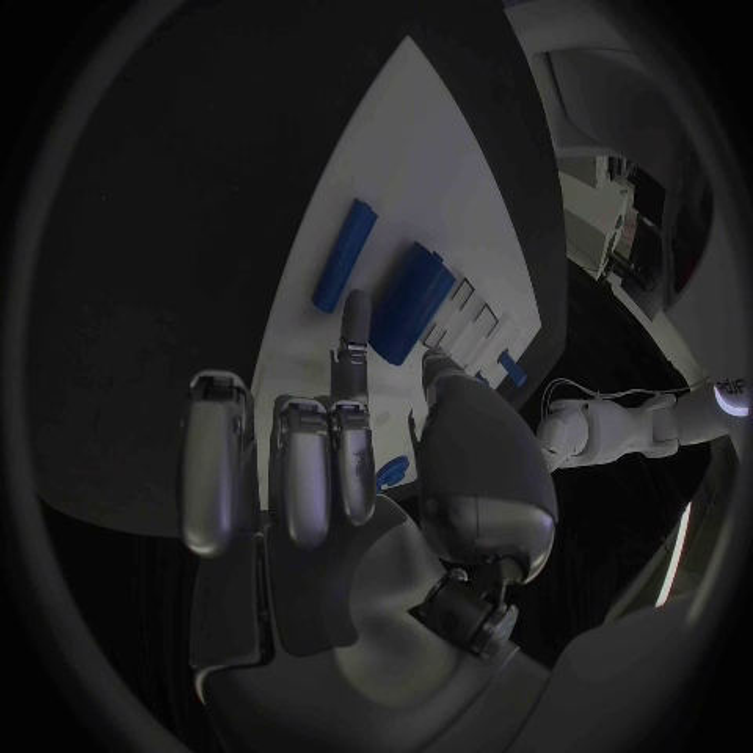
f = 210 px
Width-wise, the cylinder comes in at 1.3 inches.
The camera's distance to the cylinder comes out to 4.7 inches.
